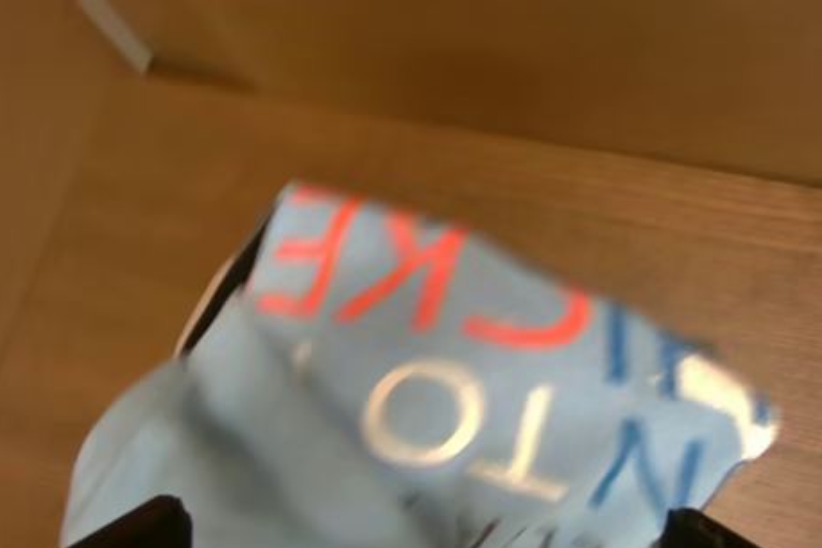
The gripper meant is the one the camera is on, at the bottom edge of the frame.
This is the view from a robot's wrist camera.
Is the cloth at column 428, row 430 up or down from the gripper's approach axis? down
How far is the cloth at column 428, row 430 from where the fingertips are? 11.5 centimetres
